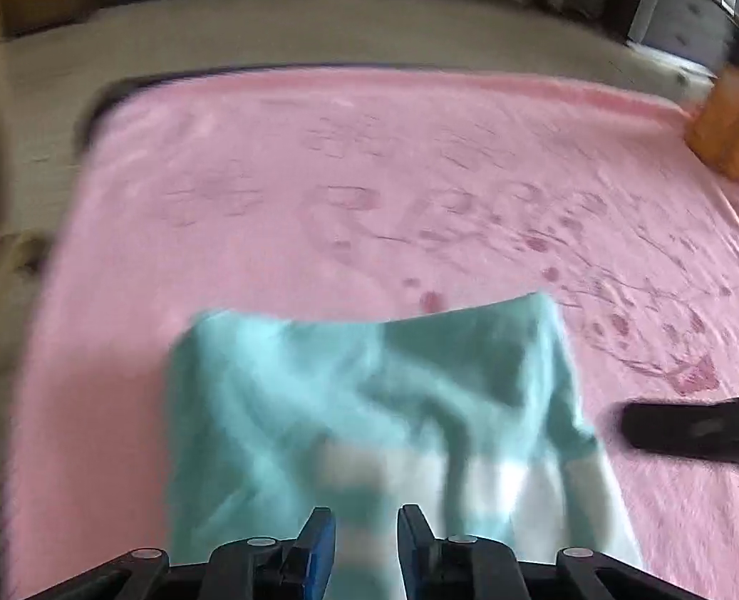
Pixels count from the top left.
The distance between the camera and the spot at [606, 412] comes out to 9.1 inches.
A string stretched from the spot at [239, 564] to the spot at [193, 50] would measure 60.5 inches.
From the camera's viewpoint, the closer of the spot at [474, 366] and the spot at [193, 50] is the spot at [474, 366].
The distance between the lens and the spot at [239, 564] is 3.4 inches.
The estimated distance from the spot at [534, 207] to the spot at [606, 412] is 6.0 inches.
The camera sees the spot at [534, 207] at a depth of 13.1 inches.
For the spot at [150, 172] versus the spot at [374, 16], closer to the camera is the spot at [150, 172].
